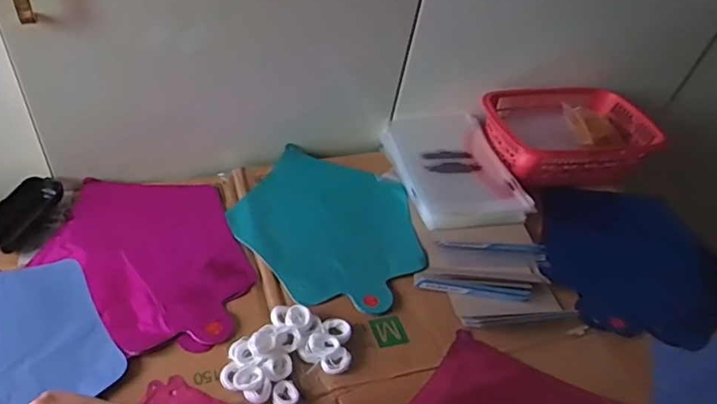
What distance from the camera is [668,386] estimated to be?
0.607m

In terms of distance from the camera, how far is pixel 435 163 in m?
0.745

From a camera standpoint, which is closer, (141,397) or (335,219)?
(141,397)

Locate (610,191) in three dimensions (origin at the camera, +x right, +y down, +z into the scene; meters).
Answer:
(0.364, -0.014, 0.875)

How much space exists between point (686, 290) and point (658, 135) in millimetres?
275

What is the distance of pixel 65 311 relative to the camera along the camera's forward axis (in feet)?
1.716

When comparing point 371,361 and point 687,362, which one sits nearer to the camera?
point 371,361

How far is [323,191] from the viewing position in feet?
2.404

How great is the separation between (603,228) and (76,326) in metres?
0.834

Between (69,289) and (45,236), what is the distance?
0.099 meters

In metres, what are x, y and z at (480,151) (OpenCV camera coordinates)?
(0.173, -0.073, 0.841)

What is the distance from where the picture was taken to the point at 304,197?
2.368 feet

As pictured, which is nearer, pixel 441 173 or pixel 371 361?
pixel 371 361

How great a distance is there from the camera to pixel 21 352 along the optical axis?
485 millimetres

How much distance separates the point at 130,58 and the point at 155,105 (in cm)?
6.6

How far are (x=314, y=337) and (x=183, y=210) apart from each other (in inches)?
9.66

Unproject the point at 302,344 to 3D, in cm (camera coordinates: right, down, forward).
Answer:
(-5.8, 14.4, 54.0)

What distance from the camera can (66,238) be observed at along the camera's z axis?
0.596 metres

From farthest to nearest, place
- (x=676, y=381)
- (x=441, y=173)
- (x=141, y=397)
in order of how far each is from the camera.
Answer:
(x=441, y=173)
(x=676, y=381)
(x=141, y=397)

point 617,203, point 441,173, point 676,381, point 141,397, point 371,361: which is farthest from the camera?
point 617,203

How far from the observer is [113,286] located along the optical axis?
558mm

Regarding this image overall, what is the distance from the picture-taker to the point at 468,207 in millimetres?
718

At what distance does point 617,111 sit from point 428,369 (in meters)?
0.559
